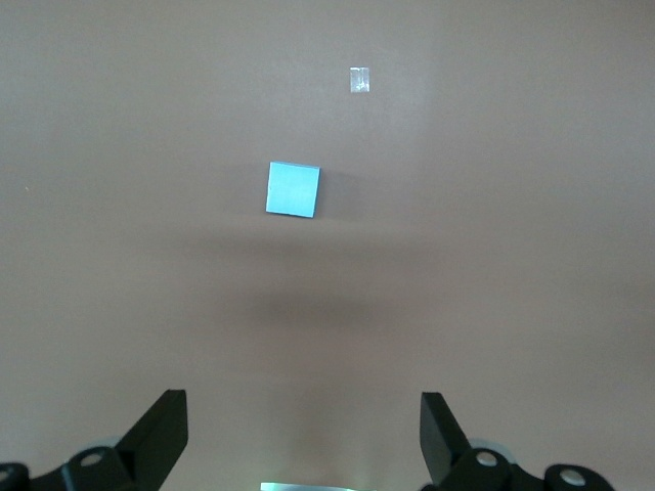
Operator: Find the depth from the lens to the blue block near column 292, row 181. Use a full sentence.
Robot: From the viewpoint of this photo, the blue block near column 292, row 181 is 49.0 cm away.
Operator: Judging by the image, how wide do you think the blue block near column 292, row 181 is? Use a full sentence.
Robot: Side to side, the width of the blue block near column 292, row 181 is about 6.0 cm.
